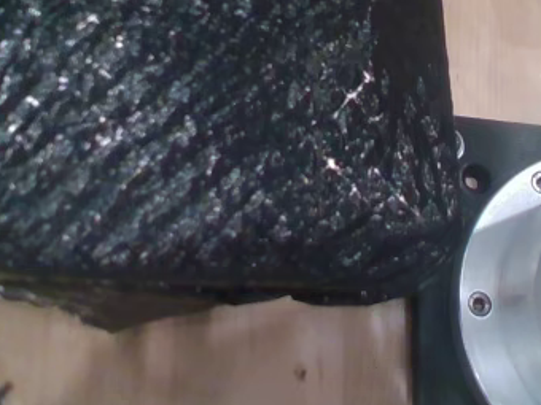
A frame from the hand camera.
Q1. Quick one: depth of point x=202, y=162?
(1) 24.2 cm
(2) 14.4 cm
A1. 1

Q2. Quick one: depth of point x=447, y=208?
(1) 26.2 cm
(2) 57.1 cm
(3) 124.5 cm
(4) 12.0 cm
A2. 1

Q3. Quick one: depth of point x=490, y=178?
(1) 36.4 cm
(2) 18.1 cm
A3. 1

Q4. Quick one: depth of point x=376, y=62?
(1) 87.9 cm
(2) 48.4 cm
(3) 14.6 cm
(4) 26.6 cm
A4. 4

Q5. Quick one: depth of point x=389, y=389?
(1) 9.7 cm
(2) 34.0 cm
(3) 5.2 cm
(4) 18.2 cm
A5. 2

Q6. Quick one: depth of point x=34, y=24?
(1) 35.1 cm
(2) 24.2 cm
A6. 2

